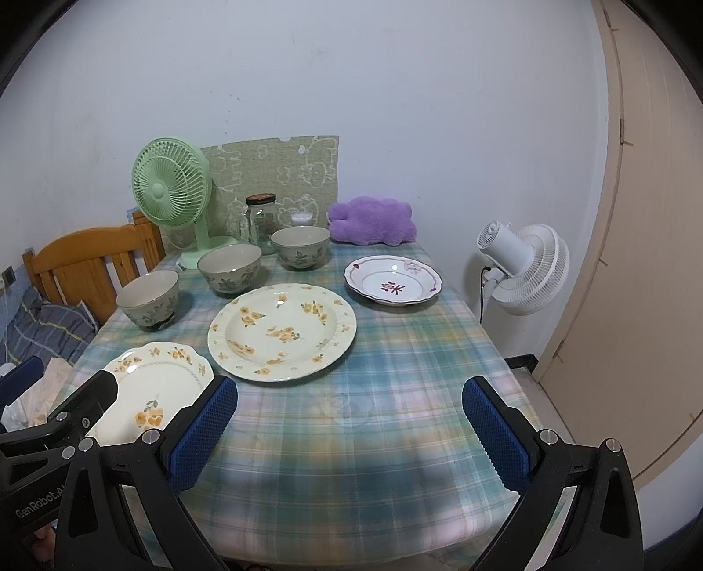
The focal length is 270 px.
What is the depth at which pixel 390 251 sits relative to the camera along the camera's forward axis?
2.125 feet

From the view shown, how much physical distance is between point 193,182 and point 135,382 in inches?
15.07

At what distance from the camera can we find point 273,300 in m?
0.420

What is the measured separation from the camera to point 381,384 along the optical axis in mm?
314

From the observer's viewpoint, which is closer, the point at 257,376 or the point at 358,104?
the point at 257,376

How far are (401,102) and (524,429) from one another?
0.744m

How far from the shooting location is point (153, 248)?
0.654 m

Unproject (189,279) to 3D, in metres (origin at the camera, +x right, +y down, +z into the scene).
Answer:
(-0.355, -0.048, 0.525)

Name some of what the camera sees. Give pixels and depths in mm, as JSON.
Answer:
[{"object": "checked cloth", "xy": [396, 352], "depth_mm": 359}, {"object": "white fan", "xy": [525, 268], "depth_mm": 621}]

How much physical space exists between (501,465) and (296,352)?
0.993 ft

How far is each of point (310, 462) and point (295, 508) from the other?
0.052 meters

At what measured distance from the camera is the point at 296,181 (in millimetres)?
659

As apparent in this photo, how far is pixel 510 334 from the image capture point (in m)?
1.080

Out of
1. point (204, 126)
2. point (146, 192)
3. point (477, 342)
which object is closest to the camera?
point (477, 342)

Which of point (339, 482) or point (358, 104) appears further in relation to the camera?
point (358, 104)

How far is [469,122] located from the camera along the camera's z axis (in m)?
0.584

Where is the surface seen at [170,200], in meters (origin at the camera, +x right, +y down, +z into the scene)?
(-0.368, -0.206, 0.440)

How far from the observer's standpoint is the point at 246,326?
0.380m
